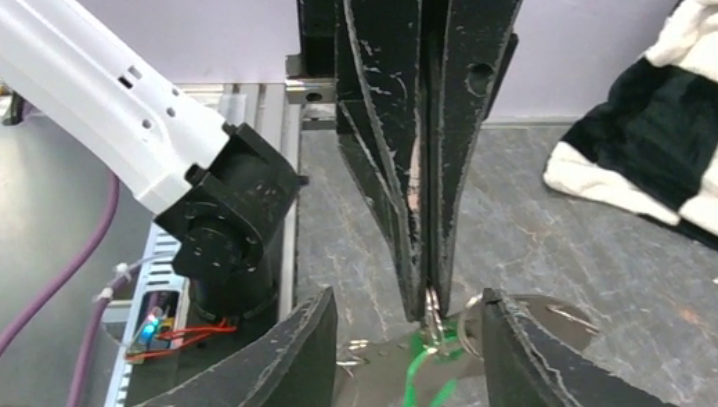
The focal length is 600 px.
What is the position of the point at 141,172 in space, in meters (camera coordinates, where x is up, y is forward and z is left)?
(0.018, 0.377, 0.130)

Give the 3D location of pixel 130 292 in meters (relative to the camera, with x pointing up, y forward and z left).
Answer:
(-0.073, 0.503, 0.185)

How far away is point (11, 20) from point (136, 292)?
237 mm

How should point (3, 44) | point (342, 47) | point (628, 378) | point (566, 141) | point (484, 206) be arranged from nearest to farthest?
point (342, 47) < point (3, 44) < point (628, 378) < point (484, 206) < point (566, 141)

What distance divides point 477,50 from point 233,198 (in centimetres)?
24.8

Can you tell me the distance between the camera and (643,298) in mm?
495

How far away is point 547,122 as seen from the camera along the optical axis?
2.288ft

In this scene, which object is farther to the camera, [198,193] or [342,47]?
[198,193]

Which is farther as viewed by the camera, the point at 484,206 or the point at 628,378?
the point at 484,206

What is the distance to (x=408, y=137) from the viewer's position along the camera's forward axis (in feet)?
0.581

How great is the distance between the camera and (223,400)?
0.082m

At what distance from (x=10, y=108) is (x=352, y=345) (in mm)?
467

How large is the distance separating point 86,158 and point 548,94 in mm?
529

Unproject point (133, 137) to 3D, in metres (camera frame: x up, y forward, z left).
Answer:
(0.038, 0.368, 0.132)

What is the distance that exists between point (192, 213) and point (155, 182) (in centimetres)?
2.9

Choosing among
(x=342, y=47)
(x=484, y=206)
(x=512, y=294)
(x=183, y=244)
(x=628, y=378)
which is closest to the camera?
(x=342, y=47)

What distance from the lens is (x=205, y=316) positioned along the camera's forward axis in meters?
0.468

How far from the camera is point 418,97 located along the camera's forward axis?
6.86 inches

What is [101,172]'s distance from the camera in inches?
23.85

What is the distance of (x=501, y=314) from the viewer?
0.120 m

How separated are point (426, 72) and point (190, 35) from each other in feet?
1.870

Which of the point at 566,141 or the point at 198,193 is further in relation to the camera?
the point at 566,141

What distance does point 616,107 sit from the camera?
60.4 centimetres
